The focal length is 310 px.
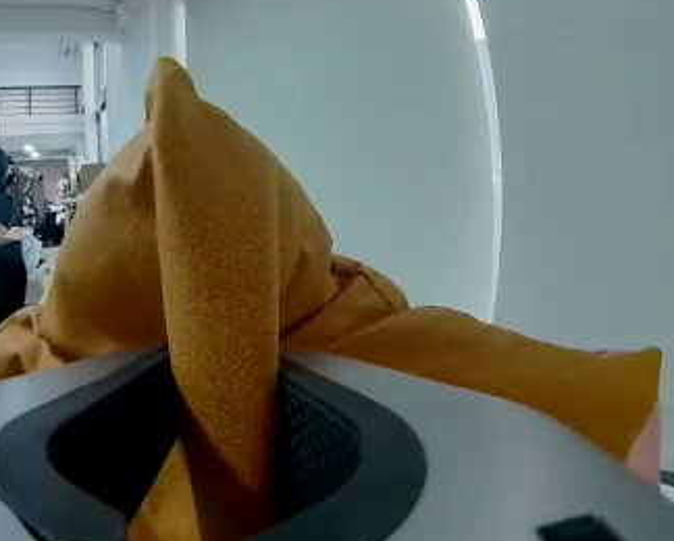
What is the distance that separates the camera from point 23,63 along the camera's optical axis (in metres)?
2.630

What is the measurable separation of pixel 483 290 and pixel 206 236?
3.026 feet

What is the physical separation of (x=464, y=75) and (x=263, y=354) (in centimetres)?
89.9

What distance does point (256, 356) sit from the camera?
0.093 metres

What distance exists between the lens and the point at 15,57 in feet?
8.117

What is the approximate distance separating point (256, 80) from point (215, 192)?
1433 millimetres

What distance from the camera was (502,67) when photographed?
673mm

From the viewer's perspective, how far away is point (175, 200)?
0.269 feet

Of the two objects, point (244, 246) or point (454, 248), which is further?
point (454, 248)

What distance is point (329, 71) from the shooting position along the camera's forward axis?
3.219 feet

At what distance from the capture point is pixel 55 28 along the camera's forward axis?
1370mm

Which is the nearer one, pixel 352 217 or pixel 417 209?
pixel 417 209

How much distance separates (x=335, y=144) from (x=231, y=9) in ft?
3.235

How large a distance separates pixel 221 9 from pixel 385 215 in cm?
138.8

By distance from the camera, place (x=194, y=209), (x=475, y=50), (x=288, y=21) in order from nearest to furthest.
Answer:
1. (x=194, y=209)
2. (x=475, y=50)
3. (x=288, y=21)

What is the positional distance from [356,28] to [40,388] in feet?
3.763

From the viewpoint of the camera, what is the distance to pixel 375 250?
1098mm

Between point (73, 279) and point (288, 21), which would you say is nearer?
point (73, 279)

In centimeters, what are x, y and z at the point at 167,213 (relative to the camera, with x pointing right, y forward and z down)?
(-4.9, 8.2, -1.5)

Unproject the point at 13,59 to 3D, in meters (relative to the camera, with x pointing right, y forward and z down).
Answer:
(-5.039, 2.462, -3.216)

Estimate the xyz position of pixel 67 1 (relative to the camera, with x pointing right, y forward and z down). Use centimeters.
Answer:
(-208.1, 129.3, -217.1)

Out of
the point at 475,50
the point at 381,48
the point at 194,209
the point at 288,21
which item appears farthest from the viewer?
the point at 288,21

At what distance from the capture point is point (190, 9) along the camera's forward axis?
4.514ft
